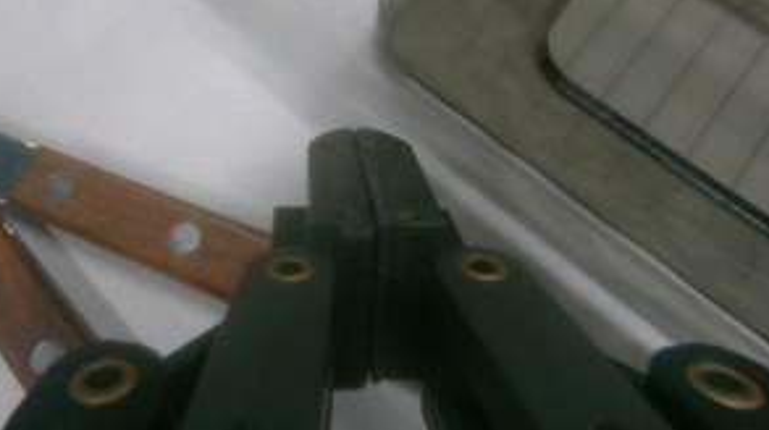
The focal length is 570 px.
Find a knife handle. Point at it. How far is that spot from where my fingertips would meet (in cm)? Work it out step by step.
Where the fingertips would meet: at (349, 170), depth: about 11.2 cm
Knife handle: at (166, 234), depth: about 10.7 cm
Ahead = object depth - fingertip depth = 10.7 - 11.2 = -0.5 cm
Right of the fingertips: about -3.4 cm
Down from the fingertips: about 1.2 cm
Distance = sqrt(ahead^2 + right^2 + down^2) = sqrt((-0.5)^2 + (-3.4)^2 + 1.2^2) = 3.6 cm
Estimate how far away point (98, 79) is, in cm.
13.2
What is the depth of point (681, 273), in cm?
10.9
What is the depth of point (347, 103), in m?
0.129
